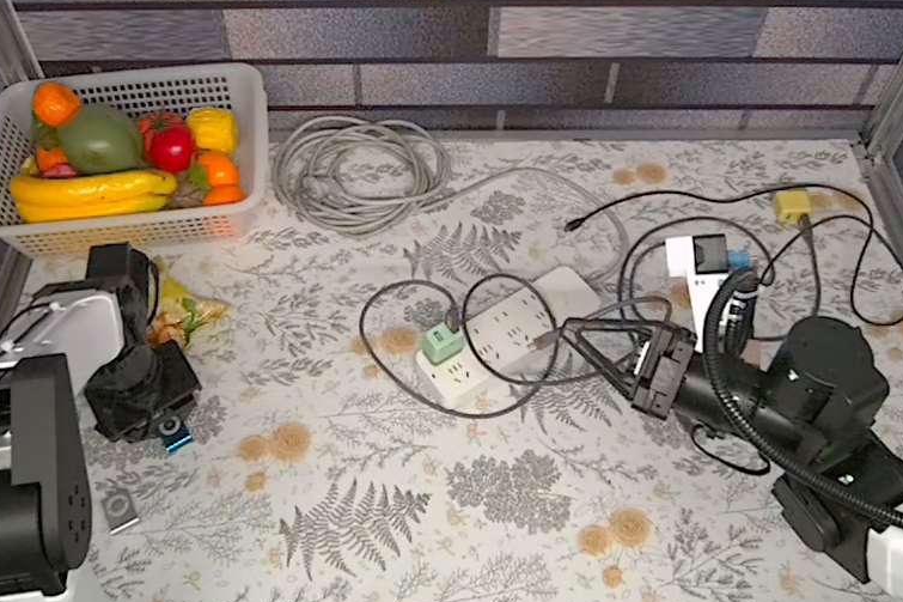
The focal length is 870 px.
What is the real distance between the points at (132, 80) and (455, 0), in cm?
44.7
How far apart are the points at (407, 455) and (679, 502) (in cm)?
29.0
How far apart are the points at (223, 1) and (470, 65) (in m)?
0.337
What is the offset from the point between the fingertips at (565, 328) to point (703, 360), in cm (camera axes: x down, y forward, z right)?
1.8, -5.3, 9.8
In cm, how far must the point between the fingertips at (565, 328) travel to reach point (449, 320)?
23.6
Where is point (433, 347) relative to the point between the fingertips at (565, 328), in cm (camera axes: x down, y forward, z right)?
5.0, 22.6, -10.7
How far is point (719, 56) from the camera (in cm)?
118.6
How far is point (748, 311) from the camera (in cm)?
69.1
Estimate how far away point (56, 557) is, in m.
0.490
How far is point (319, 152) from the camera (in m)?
1.192
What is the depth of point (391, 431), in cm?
95.6
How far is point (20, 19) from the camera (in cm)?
112.2
